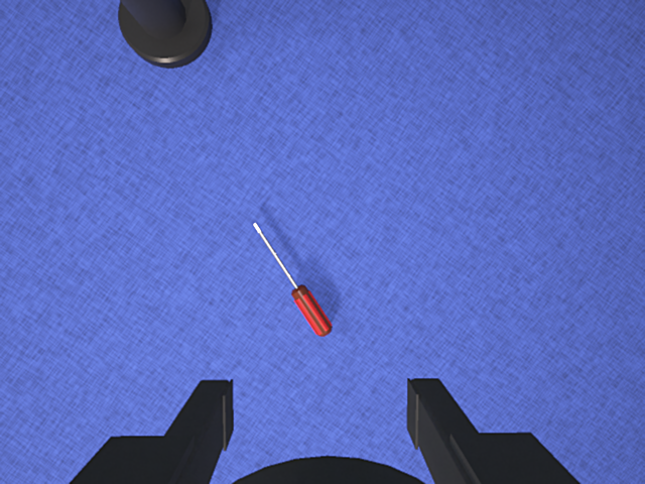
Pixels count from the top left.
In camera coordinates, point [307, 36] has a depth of forty-seven centimetres.
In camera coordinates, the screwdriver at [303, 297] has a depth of forty-six centimetres.
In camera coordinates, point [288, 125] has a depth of forty-seven centimetres.
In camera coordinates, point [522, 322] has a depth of forty-nine centimetres.
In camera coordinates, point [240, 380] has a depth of forty-eight centimetres.
